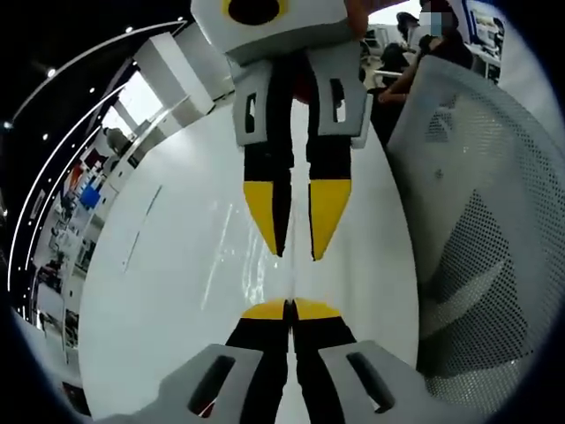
front-most of pixel x=141, y=198, pixel x=347, y=287: pixel x=347, y=287
nearer of pixel x=134, y=249 and pixel x=320, y=203: pixel x=320, y=203
camera depth of pixel x=179, y=206: 35.9 centimeters
pixel x=166, y=317 camera range: 21.4 centimeters
depth of pixel x=340, y=273: 17.7 centimeters
